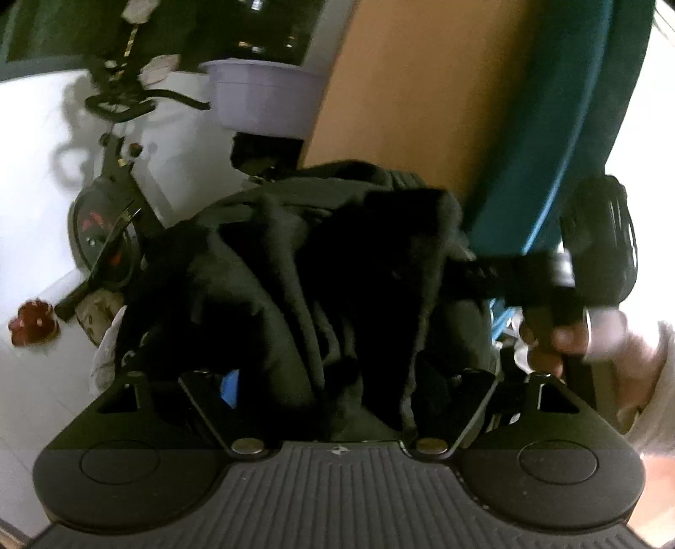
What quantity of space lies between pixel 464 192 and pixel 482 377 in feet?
1.333

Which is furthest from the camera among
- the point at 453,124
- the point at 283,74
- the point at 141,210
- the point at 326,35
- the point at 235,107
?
the point at 141,210

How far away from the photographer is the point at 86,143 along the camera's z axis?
936 mm

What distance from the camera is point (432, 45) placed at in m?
0.341

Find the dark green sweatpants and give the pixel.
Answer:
(295, 262)

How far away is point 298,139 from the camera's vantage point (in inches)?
27.59

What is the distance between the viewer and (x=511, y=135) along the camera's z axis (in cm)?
35.1

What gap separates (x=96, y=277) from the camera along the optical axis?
3.464ft

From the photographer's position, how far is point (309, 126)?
0.656m

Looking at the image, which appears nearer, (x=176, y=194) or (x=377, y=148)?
(x=377, y=148)

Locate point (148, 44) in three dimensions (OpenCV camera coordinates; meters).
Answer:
(-0.898, -1.090, 0.948)

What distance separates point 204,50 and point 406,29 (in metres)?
1.140

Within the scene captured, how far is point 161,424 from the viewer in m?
0.061

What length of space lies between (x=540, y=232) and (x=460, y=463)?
0.429m

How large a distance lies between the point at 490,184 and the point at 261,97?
20.62 inches

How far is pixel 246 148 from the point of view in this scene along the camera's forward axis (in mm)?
750

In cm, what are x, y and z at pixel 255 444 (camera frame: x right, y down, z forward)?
(-1.8, 3.7, 6.0)
